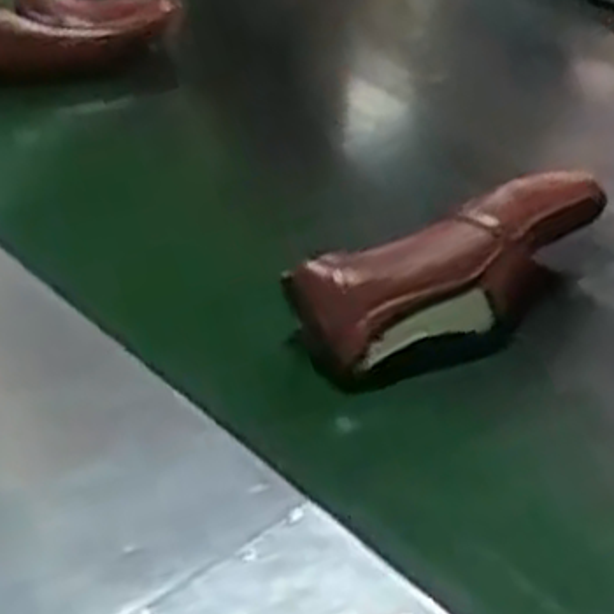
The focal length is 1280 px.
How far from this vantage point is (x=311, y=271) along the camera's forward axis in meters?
0.959

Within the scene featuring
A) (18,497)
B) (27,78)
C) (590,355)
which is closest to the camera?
(18,497)

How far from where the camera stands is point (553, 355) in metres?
1.048

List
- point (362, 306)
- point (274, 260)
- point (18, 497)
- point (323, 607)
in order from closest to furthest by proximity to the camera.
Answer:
1. point (323, 607)
2. point (18, 497)
3. point (362, 306)
4. point (274, 260)

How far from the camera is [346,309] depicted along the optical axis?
3.193 ft

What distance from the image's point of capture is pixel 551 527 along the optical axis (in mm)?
1021

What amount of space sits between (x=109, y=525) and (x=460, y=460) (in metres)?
0.313

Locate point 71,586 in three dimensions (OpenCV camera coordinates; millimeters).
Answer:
(-140, 168, 795)

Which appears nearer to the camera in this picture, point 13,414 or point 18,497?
point 18,497

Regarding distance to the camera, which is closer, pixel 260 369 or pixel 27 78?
pixel 260 369

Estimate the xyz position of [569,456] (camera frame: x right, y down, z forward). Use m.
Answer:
(0.214, 0.122, 1.032)

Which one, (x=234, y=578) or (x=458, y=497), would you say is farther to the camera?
(x=458, y=497)

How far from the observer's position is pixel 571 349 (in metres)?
1.061

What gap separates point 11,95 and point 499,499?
78.5 cm

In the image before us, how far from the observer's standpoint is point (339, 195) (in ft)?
6.845

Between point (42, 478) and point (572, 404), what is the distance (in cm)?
42.7

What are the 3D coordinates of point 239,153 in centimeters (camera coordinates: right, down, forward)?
(-9.8, -22.7, 190.8)

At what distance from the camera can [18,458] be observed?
0.892 meters

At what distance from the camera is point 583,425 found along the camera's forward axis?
3.403 ft

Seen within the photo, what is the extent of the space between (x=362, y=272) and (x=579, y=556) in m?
0.288

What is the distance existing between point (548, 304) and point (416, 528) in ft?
0.721

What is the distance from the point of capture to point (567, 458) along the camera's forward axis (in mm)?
1032

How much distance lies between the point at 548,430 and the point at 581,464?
0.125ft
